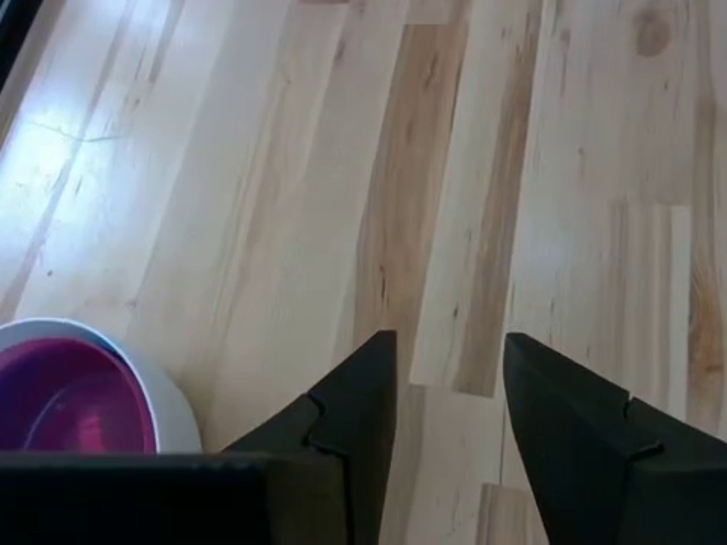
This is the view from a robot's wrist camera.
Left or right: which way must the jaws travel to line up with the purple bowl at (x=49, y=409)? left
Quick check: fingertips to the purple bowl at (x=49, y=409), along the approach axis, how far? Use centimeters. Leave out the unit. 13.9
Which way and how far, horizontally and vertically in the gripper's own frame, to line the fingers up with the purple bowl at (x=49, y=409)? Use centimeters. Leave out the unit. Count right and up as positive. -21.6, -11.1
